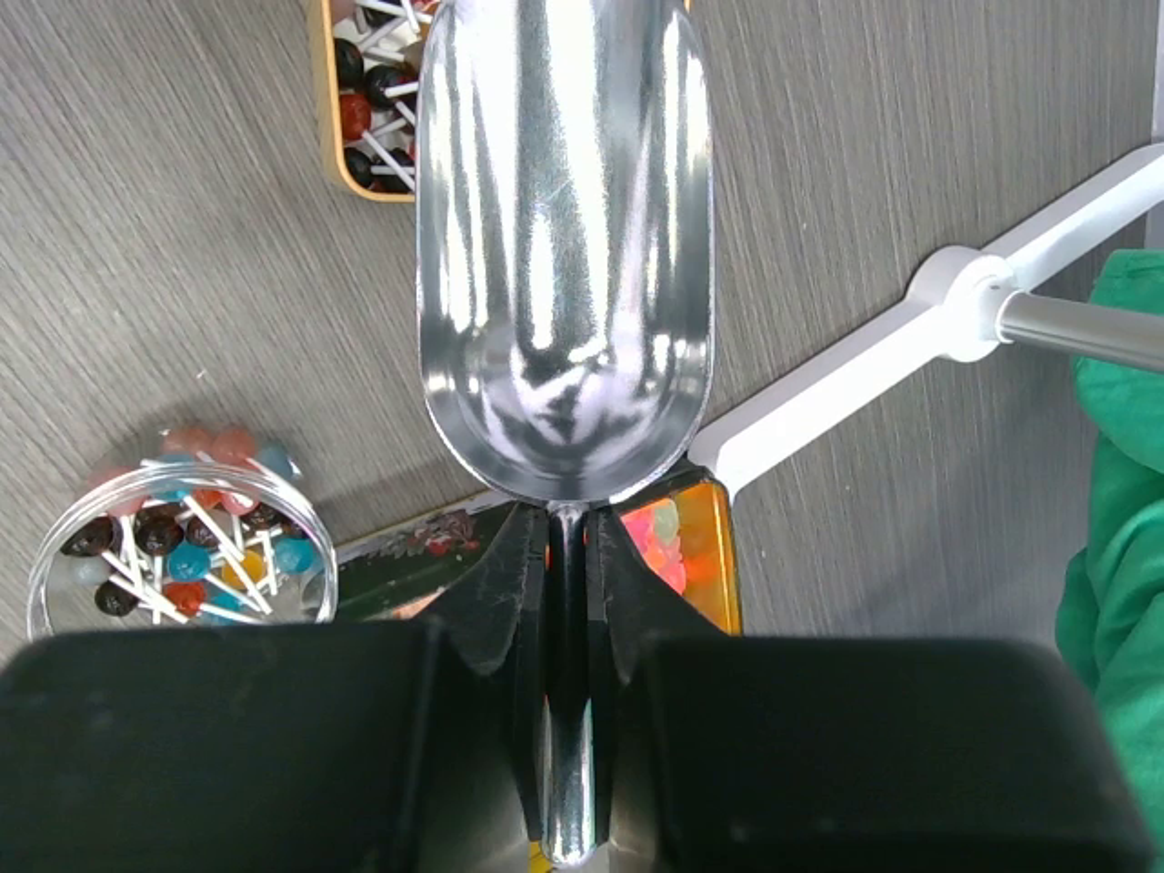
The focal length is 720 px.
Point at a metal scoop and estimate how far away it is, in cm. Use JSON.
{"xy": [564, 128], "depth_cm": 12.6}
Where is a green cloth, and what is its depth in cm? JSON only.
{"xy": [1110, 628], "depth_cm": 33.1}
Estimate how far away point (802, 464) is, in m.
0.385
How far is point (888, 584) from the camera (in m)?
0.451
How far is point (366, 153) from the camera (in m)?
0.233
